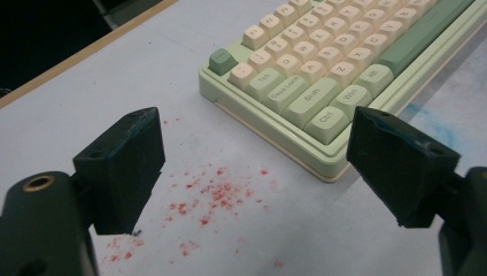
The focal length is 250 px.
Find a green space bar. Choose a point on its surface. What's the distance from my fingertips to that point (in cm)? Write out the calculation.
Where the fingertips would meet: at (254, 127), depth: about 10.8 cm
Green space bar: at (403, 52), depth: about 16.6 cm
Ahead = object depth - fingertip depth = 16.6 - 10.8 = 5.8 cm
Right of the fingertips: about 10.2 cm
Down from the fingertips: about -5.3 cm
Total distance = sqrt(ahead^2 + right^2 + down^2) = sqrt(5.8^2 + 10.2^2 + (-5.3)^2) = 12.9 cm
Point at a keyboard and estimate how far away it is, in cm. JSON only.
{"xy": [332, 55], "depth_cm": 17.9}
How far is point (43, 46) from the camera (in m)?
1.377
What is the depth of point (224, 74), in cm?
20.1
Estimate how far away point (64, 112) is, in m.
0.284
